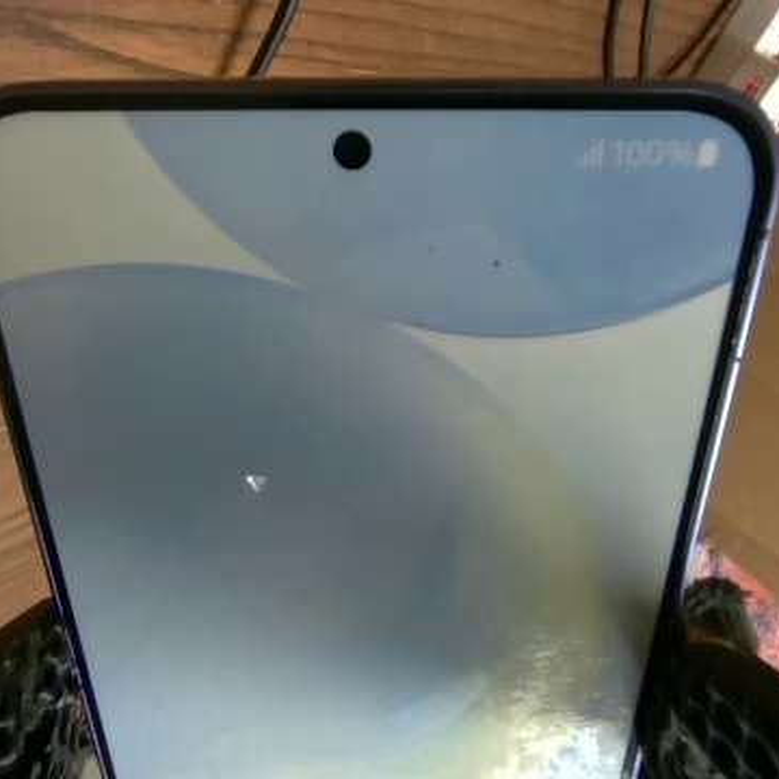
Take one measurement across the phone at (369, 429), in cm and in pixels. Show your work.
Real size ~ 7.6 cm
Opposite edges: (9, 429), (721, 429)
Size in pixels = 721 - 9 = 712 px
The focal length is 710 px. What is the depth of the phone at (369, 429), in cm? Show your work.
Distance = focal length * real size / size in pixels = 710 * 7.6 / 712 = 7.6 cm
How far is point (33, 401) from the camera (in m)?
0.075
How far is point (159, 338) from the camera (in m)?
0.072
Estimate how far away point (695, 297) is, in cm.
6.6
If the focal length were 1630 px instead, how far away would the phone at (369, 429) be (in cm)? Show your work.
Distance = focal length * real size / size in pixels = 1630 * 7.6 / 712 = 17.4 cm
